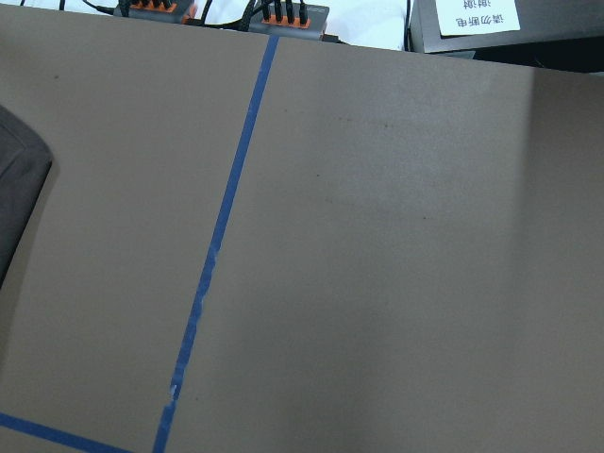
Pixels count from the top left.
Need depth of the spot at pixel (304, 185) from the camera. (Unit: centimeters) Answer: 39.7 cm
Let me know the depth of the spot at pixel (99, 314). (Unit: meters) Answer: 0.387 m
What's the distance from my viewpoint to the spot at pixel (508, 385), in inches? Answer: 13.4 in
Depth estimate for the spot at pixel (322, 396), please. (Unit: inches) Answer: 13.8 in
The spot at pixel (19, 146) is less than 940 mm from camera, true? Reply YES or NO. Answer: YES
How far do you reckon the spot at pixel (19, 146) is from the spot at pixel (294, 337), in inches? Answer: 13.1 in
